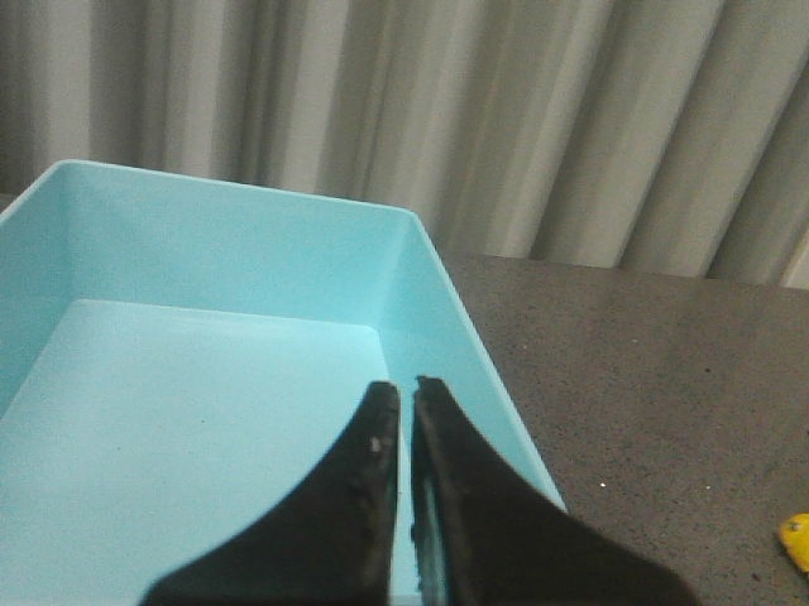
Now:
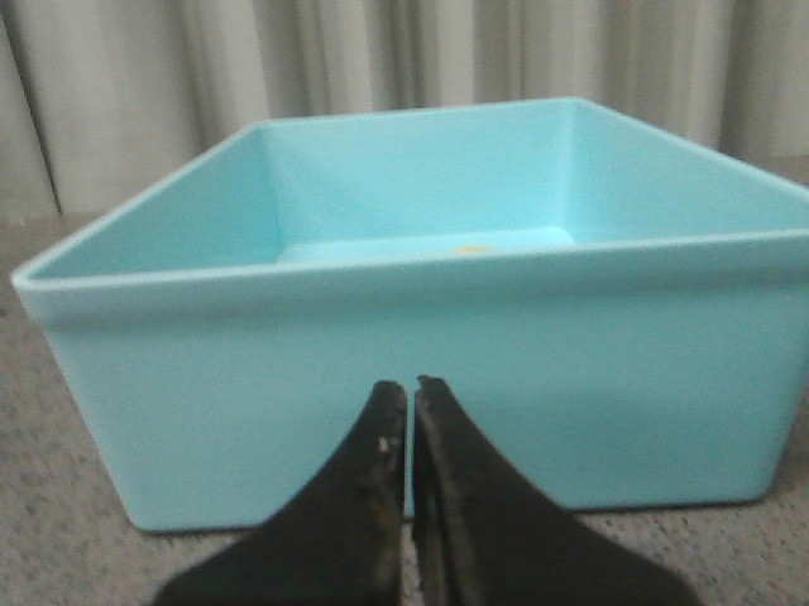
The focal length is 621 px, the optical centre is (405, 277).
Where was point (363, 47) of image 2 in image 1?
[212, 66]
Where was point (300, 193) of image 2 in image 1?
[101, 243]
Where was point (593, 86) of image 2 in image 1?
[438, 163]
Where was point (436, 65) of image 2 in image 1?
[290, 101]
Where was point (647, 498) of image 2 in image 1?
out of view
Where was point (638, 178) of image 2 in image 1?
[445, 340]
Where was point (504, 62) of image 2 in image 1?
[360, 117]
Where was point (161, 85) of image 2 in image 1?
out of view
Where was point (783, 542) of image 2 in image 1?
out of view
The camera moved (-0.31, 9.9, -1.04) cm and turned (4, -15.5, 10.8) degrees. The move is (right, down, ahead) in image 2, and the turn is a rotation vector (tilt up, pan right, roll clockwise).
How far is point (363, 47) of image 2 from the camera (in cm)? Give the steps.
Match in image 1: (212, 66)
Lens distortion: small
Without the rotation = (212, 66) rotated by (-4, 15.5, -10.8) degrees = (358, 144)
Disparity in y = 144 - 47 = 97 px
Pixels from centre = 144 - 277 = -133 px
Depth = (focal length * move down - pixels from centre * move ahead) / disparity = (621 * 9.9 - (-133) * (-1.04)) / 97 = (6147.9 - 138.32) / 97 = 6009.58 / 97 = 62.0 cm
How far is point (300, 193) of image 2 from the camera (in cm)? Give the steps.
Match in image 1: (101, 243)
Lens distortion: small
Without the rotation = (101, 243) rotated by (-4, 15.5, -10.8) degrees = (291, 325)
Disparity in y = 325 - 193 = 132 px
Pixels from centre = 325 - 277 = 48 px
Depth = (focal length * move down - pixels from centre * move ahead) / disparity = (621 * 9.9 - 48 * (-1.04)) / 132 = (6147.9 - (-49.92)) / 132 = 6197.82 / 132 = 47.0 cm
